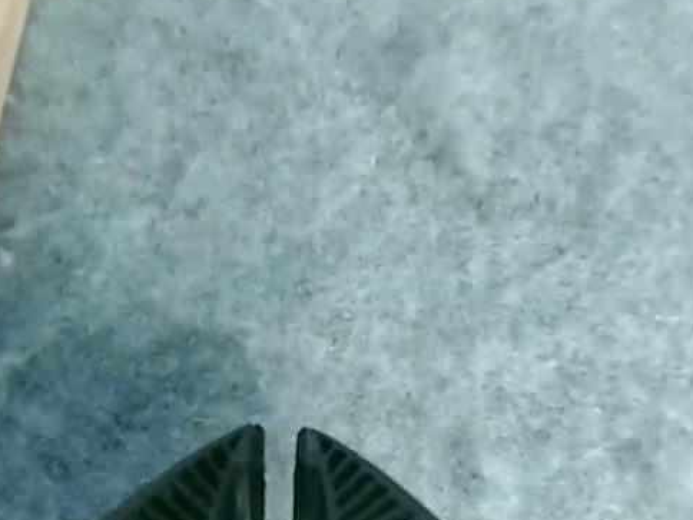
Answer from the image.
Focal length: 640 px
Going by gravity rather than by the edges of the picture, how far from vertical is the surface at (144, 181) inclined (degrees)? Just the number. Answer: 90
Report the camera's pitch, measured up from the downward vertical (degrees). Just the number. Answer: 19
